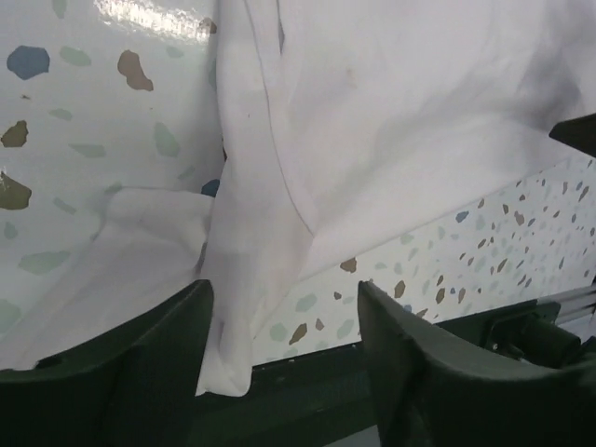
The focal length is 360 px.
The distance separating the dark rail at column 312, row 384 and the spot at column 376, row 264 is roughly 0.118 meters.
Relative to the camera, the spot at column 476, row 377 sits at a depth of 0.051 meters.
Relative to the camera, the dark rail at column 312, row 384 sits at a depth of 0.316 meters.
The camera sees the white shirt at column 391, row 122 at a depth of 0.266 meters.
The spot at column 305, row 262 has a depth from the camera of 0.269 meters.
